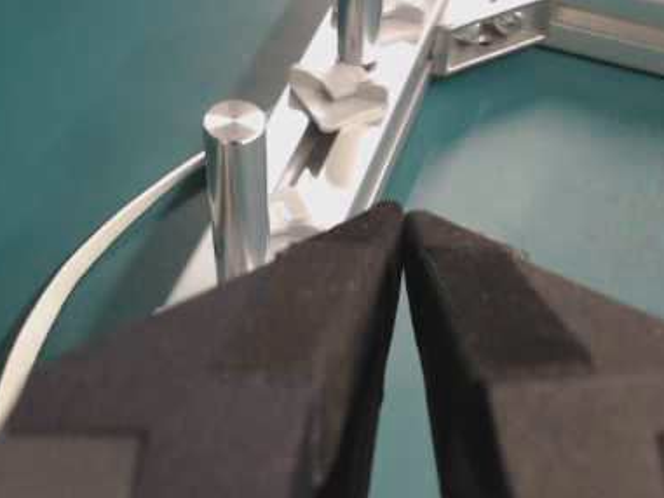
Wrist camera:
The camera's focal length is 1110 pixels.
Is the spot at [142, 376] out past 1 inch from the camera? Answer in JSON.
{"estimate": true}

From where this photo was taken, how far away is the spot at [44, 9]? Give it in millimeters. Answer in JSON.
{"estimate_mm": 377}

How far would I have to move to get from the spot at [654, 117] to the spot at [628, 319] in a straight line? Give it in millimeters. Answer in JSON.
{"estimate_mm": 282}

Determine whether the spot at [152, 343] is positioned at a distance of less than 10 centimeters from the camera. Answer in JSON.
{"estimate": true}

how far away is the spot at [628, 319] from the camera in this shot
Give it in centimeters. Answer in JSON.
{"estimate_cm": 8.5}

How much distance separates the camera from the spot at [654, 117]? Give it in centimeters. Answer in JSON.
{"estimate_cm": 35.1}

